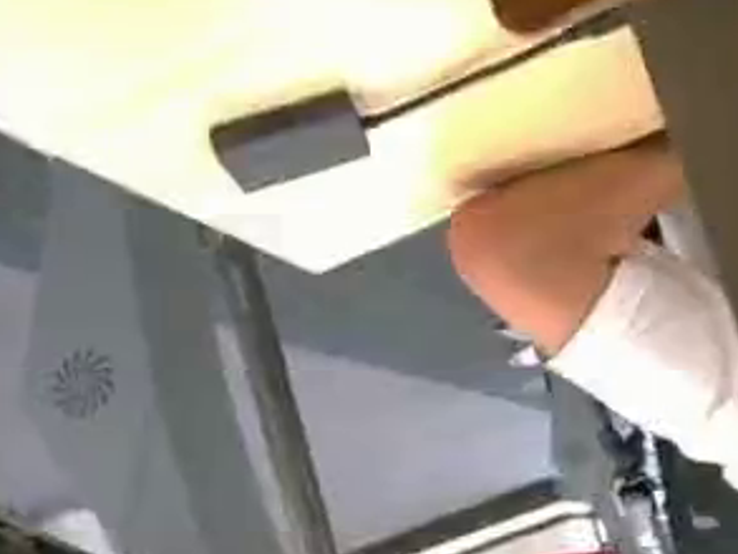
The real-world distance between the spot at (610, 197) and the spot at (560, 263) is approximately 0.06 m.
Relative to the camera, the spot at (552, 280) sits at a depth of 0.70 m.
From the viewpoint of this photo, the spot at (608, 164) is 0.73 m away.
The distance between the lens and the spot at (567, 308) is 0.70 m.
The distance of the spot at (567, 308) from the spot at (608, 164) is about 0.11 m.
